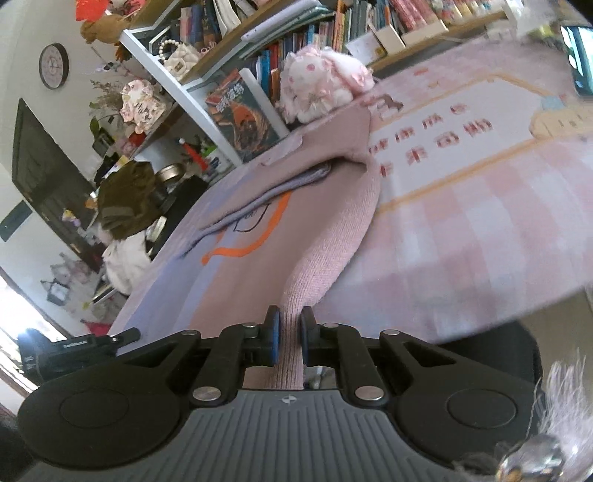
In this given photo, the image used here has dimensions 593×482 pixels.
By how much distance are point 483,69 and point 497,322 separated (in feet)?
1.302

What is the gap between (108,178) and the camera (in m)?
0.799

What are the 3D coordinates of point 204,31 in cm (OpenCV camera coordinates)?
(-24.3, -63.2, 59.9)

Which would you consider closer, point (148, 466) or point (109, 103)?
point (148, 466)

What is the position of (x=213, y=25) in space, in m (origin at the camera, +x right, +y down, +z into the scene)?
(-0.214, -0.638, 0.582)

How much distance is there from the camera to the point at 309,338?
0.093 m

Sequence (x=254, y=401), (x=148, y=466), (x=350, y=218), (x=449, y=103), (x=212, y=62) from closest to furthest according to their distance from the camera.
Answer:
(x=148, y=466) < (x=254, y=401) < (x=350, y=218) < (x=449, y=103) < (x=212, y=62)

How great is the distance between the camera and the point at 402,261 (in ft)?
0.527

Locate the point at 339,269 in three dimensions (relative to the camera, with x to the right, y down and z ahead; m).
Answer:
(0.030, 0.013, 0.162)

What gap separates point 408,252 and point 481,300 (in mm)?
61

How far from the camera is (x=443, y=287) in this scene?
129 millimetres

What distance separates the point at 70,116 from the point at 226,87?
4.041 feet

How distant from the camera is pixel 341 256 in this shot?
6.48 inches

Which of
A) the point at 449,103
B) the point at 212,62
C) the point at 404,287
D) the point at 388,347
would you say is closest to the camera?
the point at 388,347

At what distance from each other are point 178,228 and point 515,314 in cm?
78.8

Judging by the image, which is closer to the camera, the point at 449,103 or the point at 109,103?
the point at 449,103

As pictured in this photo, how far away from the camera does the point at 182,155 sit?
3.543 feet

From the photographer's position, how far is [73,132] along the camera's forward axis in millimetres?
1175

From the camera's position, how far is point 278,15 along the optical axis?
1.569ft

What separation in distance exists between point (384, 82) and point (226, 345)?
2.088 ft

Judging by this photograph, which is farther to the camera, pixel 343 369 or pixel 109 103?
pixel 109 103

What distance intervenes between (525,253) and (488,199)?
53 millimetres

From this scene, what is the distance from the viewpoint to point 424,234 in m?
0.163
